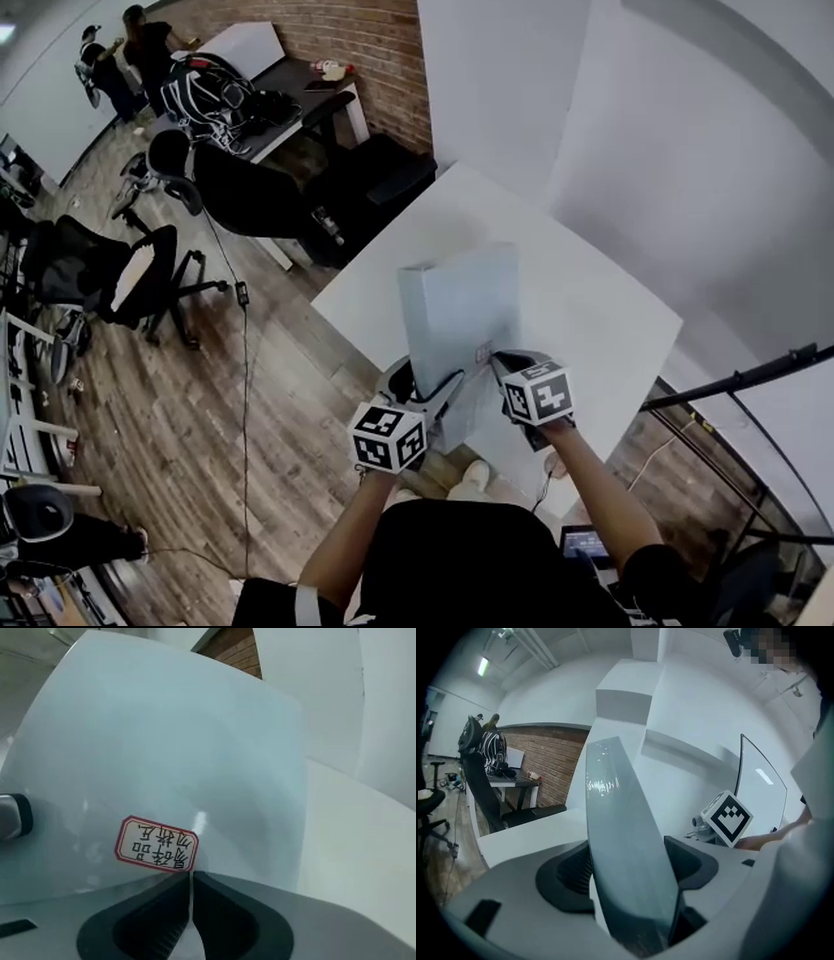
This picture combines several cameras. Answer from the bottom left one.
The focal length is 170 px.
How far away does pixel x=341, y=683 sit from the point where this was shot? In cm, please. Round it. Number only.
32

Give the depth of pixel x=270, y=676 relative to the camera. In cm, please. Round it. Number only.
54

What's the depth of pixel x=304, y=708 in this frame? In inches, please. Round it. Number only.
19

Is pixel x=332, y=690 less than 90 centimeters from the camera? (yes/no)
Yes.

